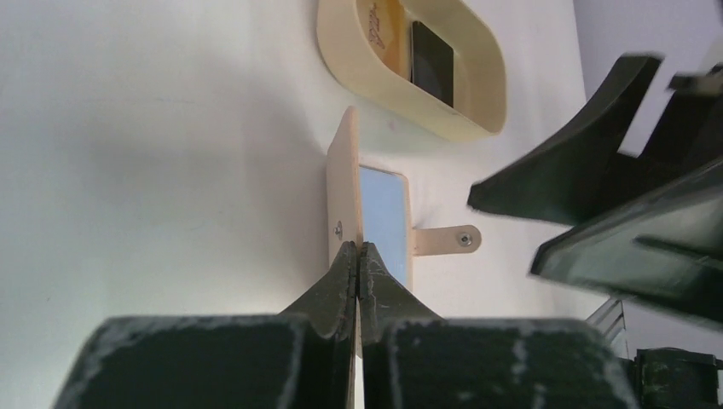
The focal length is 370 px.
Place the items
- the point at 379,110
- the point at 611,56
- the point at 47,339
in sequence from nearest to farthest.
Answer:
the point at 47,339 → the point at 379,110 → the point at 611,56

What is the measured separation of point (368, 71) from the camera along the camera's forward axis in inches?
8.73

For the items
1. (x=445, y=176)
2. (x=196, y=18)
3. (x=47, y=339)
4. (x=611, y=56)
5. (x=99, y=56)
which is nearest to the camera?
(x=47, y=339)

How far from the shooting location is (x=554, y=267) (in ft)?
0.45

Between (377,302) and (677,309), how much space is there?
0.13m

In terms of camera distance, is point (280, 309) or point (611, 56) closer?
point (280, 309)

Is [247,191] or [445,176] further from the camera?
[445,176]

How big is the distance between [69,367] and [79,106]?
0.10 m

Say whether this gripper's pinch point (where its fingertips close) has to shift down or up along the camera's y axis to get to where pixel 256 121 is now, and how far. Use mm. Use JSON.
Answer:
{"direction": "up", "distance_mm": 65}

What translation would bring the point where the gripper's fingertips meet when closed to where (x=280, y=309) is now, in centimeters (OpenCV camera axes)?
(-4.4, 4.0, 5.3)

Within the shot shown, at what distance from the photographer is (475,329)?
33mm

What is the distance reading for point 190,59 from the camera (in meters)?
0.18

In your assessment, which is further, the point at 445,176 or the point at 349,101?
the point at 445,176

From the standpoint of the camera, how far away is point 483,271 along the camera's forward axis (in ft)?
1.18

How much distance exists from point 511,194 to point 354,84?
4.76 inches

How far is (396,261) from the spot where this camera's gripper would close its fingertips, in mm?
112

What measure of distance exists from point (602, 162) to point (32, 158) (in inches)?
10.53

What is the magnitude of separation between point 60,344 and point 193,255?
2.27 inches

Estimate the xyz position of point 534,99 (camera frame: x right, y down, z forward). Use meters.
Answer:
(0.233, -0.145, 0.497)

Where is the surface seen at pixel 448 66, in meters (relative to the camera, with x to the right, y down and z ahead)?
(0.078, -0.127, 0.333)

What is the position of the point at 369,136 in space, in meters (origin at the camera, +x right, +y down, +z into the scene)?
(0.005, -0.050, 0.265)

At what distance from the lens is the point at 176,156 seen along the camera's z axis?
6.79 inches

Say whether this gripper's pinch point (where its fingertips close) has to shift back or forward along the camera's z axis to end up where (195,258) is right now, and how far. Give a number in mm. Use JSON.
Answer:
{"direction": "forward", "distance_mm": 24}

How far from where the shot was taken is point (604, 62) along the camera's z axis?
69.0 centimetres

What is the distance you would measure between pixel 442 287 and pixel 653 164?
0.17m

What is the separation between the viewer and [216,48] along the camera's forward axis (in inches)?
7.52

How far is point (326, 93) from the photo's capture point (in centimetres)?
24.1
